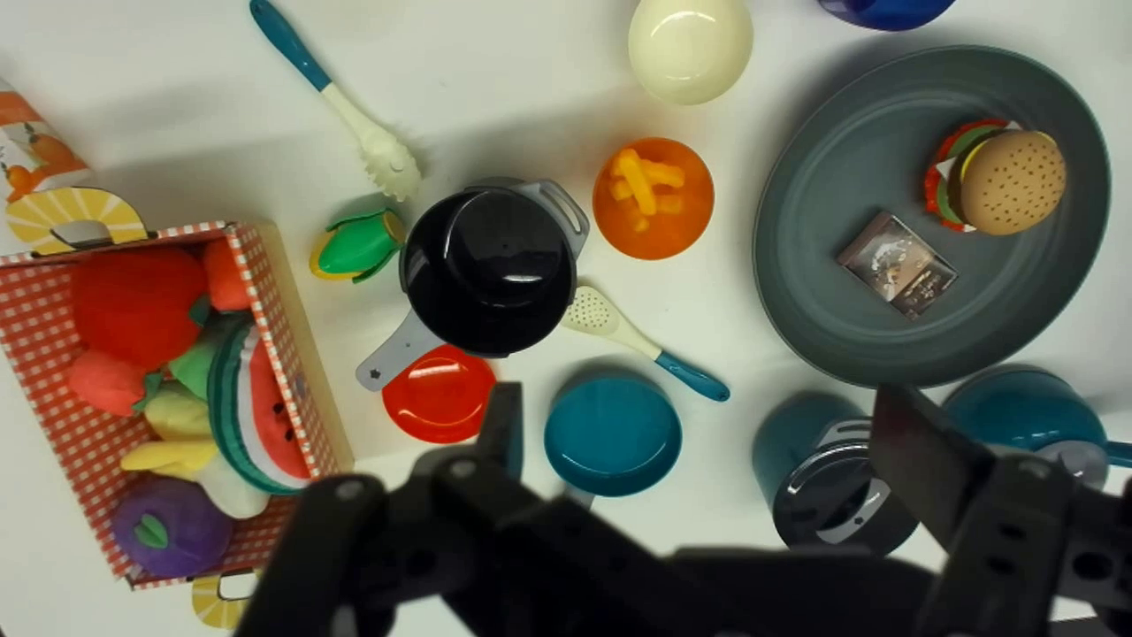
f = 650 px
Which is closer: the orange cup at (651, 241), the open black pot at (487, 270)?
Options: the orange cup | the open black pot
the orange cup

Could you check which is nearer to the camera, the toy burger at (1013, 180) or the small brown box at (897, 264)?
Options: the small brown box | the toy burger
the toy burger

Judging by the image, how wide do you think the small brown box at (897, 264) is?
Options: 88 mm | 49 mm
49 mm

